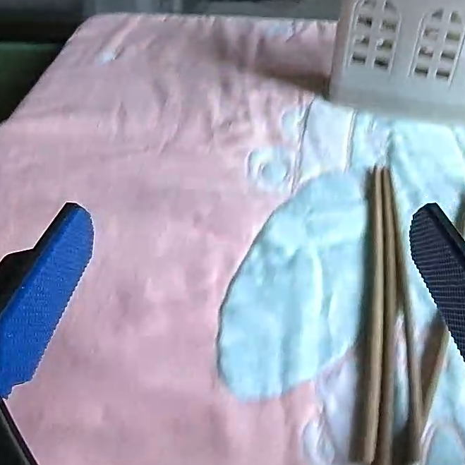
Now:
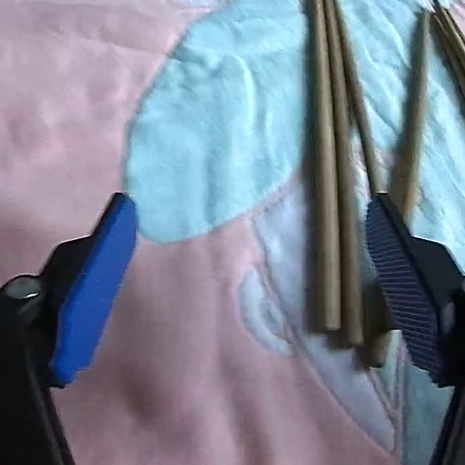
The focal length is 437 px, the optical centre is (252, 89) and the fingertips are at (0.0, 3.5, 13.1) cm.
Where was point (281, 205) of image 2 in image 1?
[337, 372]
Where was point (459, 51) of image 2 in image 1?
out of view
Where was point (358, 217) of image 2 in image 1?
[396, 381]
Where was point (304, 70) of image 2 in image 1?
[363, 259]
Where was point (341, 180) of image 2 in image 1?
[385, 352]
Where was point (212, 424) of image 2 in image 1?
out of view
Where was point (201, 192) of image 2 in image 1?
[277, 363]
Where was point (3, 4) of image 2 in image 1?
[101, 176]
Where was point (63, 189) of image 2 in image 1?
[167, 356]
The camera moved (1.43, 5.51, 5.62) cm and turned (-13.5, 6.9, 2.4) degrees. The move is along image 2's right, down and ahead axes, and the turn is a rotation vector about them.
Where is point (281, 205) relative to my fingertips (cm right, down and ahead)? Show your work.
Match in image 1: (337, 372)
Lens distortion: too large to triangulate
Estimated depth: about 18.2 cm
Right of the camera: about 1.2 cm
Down from the camera: about 5.0 cm
Offset = (right, down, depth) - fingertips = (1.2, 5.0, 18.2) - (0.0, 3.5, 13.1) = (1.2, 1.5, 5.1) cm
Is that point where the fingertips would close? no
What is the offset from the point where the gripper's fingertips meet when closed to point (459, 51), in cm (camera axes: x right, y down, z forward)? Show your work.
Match in image 1: out of view, so can't triangulate
Estimated depth: about 26.1 cm
Right of the camera: about 13.5 cm
Down from the camera: about -2.4 cm
Offset = (right, down, depth) - fingertips = (13.5, -2.4, 26.1) - (0.0, 3.5, 13.1) = (13.5, -5.9, 13.0) cm
Is that point where the fingertips would close? no
